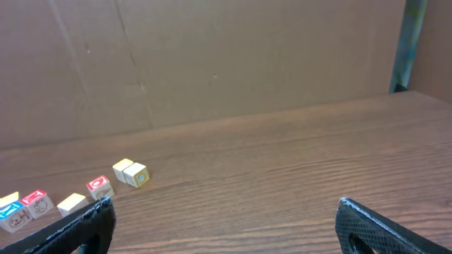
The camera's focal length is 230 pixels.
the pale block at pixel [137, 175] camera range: 0.403 m
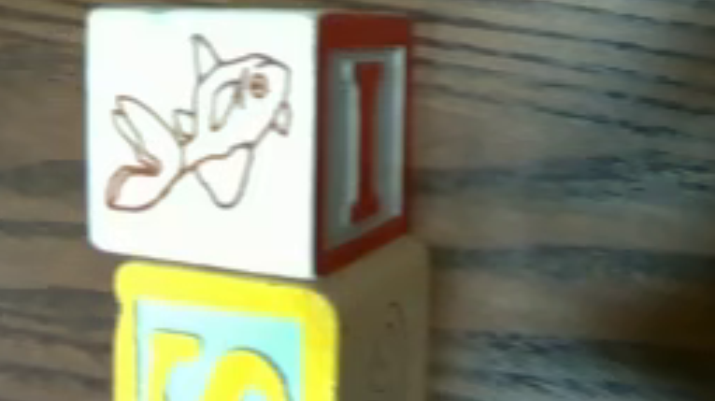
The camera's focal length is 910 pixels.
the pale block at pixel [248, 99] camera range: 0.100 m
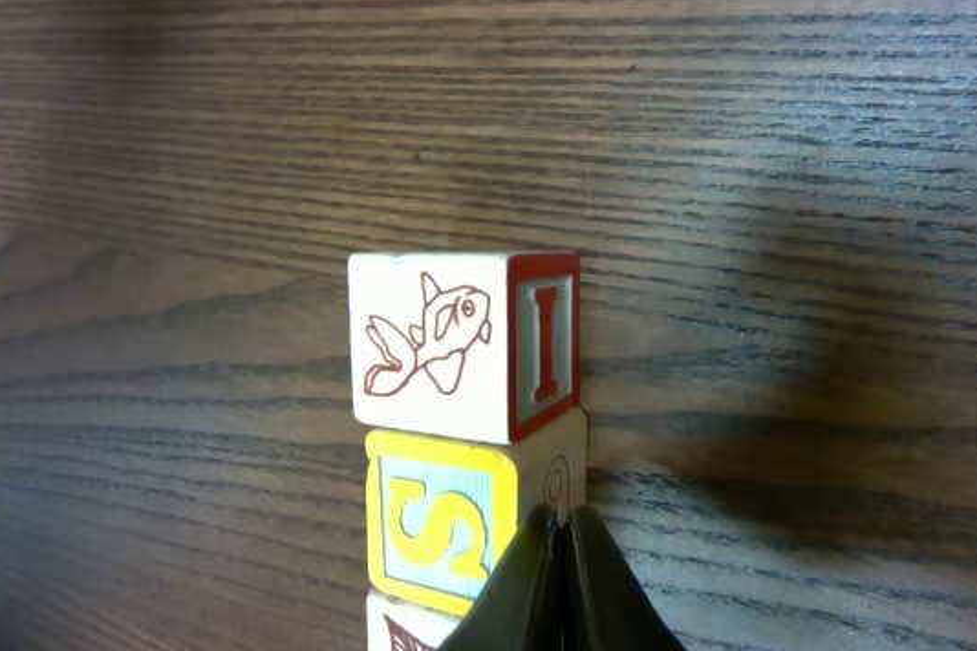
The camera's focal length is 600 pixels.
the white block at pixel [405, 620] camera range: 0.102 m
